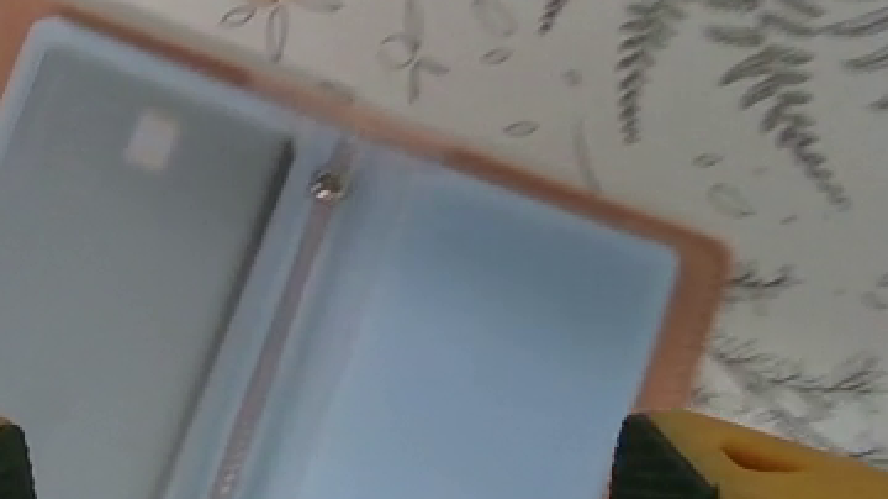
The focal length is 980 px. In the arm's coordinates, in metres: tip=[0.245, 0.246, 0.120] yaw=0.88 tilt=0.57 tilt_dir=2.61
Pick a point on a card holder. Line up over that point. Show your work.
Card holder: at (319, 359)
Where the gripper would land: (374, 336)
Error right in the picture ≈ -0.011 m
Error up in the picture ≈ -0.004 m
Picture right, in the arm's axes = (cos(yaw), sin(yaw)) = (cos(0.88), sin(0.88)) = (0.637, 0.771)
Picture up, in the arm's axes = (-sin(yaw), cos(yaw)) = (-0.771, 0.637)
Move = error right × picture right + error up × picture up = -0.011 × (0.637, 0.771) + (-0.004) × (-0.771, 0.637) = (-0.004, -0.011) m
Goal = tip + move = (0.245, 0.246) + (-0.004, -0.011) = (0.241, 0.235) m
Length of the move = √((-0.004)² + (-0.011)²) = 0.012 m
Lined up before moving (within 0.02 m)? 0.012 < 0.02, so yes
